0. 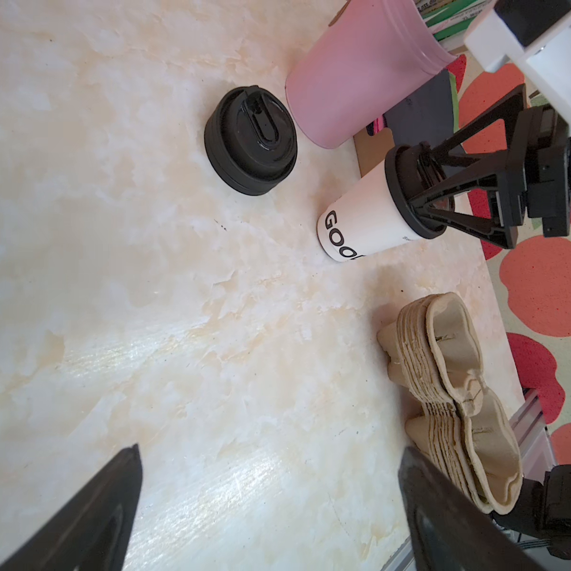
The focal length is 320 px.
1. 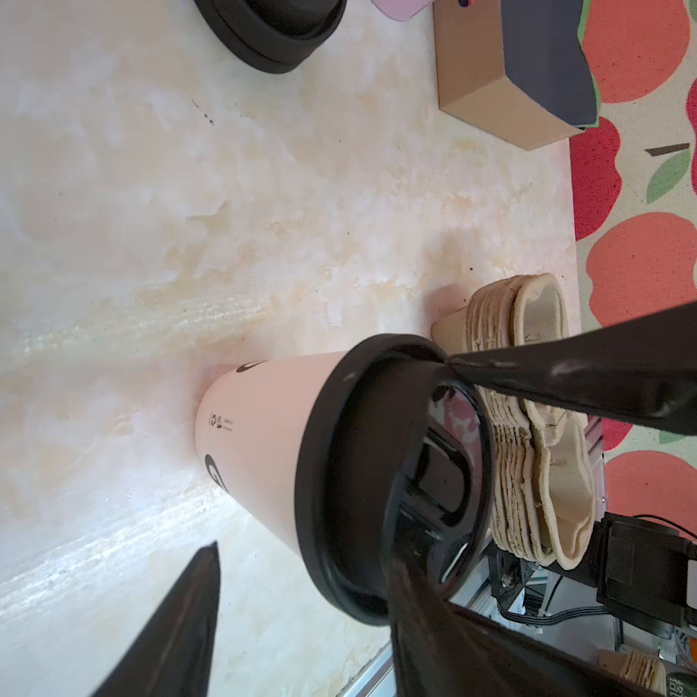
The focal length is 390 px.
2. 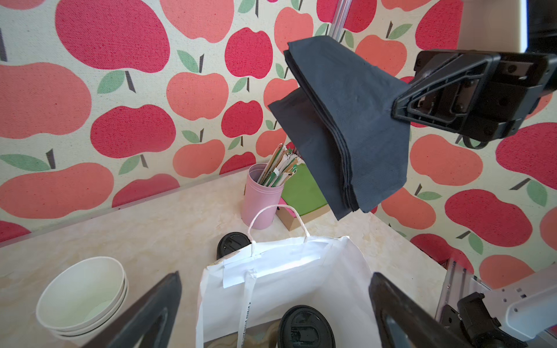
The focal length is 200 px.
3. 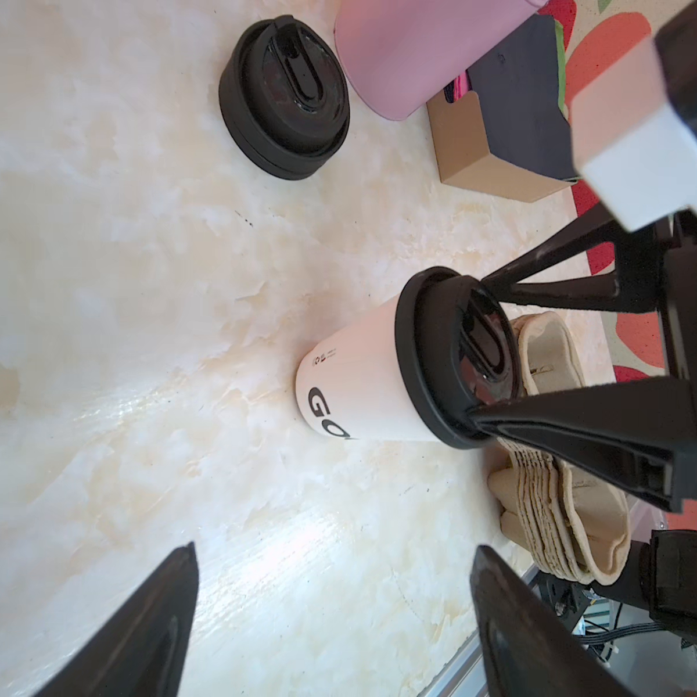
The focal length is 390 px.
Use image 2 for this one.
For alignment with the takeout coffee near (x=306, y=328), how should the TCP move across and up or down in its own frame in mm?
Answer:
52 mm to the right, 253 mm down.
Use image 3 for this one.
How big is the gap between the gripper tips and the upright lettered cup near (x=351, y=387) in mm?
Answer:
126 mm.
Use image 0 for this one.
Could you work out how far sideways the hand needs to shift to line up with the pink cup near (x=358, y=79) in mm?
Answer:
97 mm to the right.
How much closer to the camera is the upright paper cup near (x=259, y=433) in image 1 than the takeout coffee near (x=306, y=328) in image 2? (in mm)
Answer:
159 mm.
